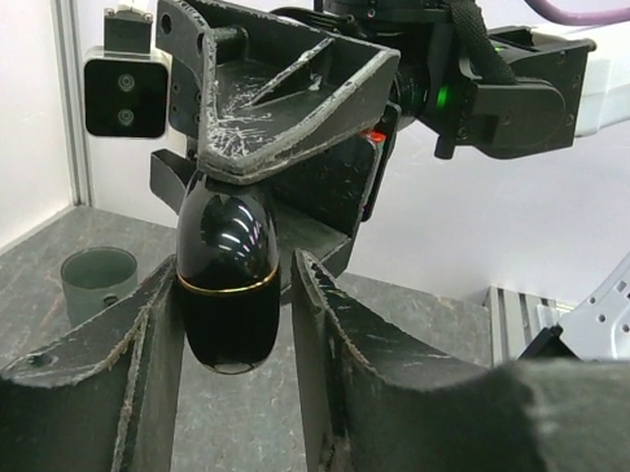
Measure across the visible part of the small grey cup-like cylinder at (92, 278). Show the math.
Physical size ≈ 9.3 cm
Opposite edges: (65, 295), (133, 254)
Apparent size = √((133 - 65)² + (295 - 254)²) = 79 px
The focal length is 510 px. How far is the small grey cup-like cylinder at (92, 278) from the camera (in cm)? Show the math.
Depth = focal length · physical size / apparent size = 510 · 9.3 / 79 = 60.0 cm
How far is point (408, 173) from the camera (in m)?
0.731
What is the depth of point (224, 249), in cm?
11.3
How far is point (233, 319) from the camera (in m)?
0.116
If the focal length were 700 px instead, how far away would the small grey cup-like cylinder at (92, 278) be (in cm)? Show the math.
Depth = focal length · physical size / apparent size = 700 · 9.3 / 79 = 82.4 cm
